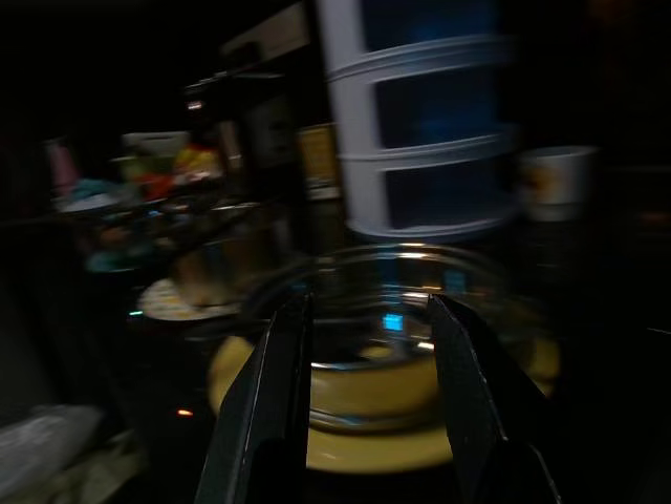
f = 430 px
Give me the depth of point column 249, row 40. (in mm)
Maybe 1043 mm.
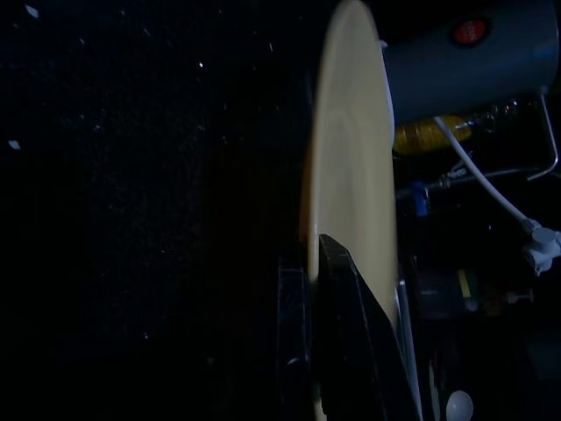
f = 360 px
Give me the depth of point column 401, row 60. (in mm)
Maybe 477 mm.
